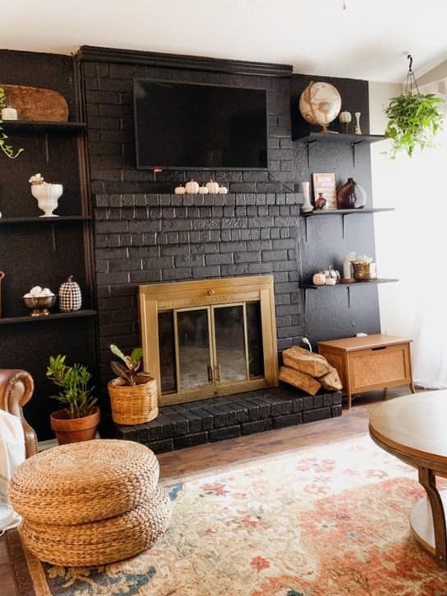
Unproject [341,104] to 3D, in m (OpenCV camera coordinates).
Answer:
(0.95, -1.56, 4.54)

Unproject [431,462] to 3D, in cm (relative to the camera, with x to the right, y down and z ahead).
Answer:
(69, 54, 194)

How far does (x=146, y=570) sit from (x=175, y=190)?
7.83 ft

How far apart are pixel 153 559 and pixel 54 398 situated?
1.61 metres

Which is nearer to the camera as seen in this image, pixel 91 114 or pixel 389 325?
pixel 91 114

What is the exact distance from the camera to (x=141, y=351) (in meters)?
3.56

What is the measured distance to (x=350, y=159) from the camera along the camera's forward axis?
4.62 metres

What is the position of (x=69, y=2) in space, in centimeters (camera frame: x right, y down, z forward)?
(-85, -163, 311)

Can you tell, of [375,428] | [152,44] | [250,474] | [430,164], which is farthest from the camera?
[430,164]

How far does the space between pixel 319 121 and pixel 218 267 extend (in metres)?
1.31

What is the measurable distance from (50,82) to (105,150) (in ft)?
1.81

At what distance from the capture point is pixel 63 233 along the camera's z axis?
12.1 feet

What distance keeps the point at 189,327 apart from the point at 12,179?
1472mm

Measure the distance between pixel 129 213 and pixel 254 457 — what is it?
1.67m

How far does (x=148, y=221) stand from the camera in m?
3.76

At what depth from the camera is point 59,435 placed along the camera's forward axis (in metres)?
3.45

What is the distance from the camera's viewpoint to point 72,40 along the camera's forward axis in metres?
3.46

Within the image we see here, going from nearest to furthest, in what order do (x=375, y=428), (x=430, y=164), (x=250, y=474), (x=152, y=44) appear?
(x=375, y=428) → (x=250, y=474) → (x=152, y=44) → (x=430, y=164)

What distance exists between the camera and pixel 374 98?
15.4ft

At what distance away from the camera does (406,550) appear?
2.26m

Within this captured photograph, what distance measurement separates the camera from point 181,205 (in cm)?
380

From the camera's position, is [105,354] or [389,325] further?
[389,325]

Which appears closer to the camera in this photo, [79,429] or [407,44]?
[79,429]
